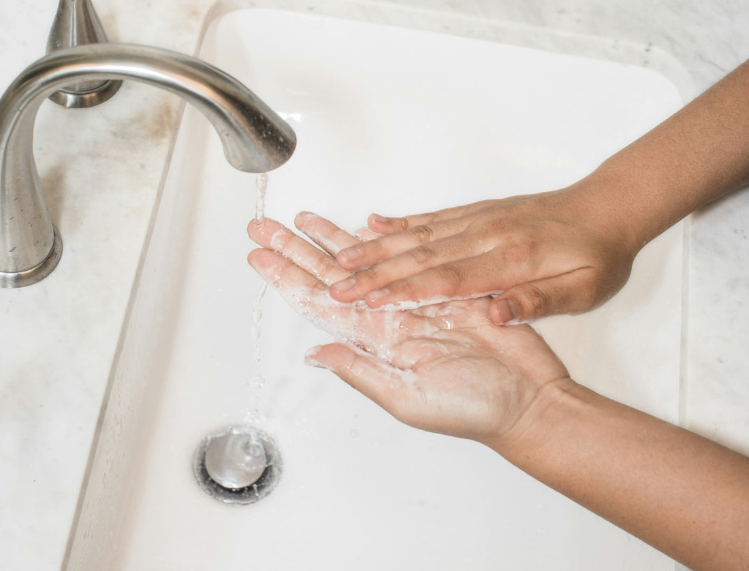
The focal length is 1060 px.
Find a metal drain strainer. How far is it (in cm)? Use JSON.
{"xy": [237, 465], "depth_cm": 68.9}
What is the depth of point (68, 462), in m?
0.566
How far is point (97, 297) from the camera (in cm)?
61.2
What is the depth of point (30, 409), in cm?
57.9
